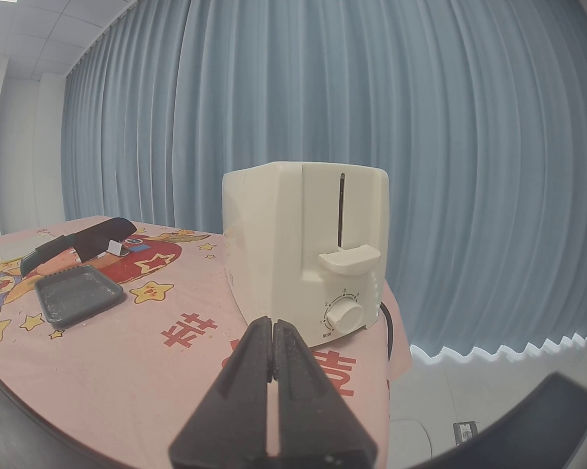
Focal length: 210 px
what depth is pixel (387, 312) at
I need it in inches. -> 9.2 in.
Say the depth of the round dial located at (343, 315). I need it in inches. -> 6.0 in.
What is the true 3D distance from the round dial located at (343, 315) to the lever located at (348, 258), in inches? -> 1.8 in.
Work out which of the lever located at (348, 258) and pixel (98, 169) is closer to the camera. -> The lever located at (348, 258).
Who is nearer to the camera, pixel (155, 268) or pixel (310, 247)? -> Pixel (310, 247).
Along the viewing direction, how far away is pixel (327, 136), in inches? -> 33.6 in.
Order pixel (357, 337) and pixel (306, 88) by distance to the camera: which is closest? -> Pixel (357, 337).
How far does pixel (155, 268) sit from pixel (327, 136), in inches? -> 33.0 in.
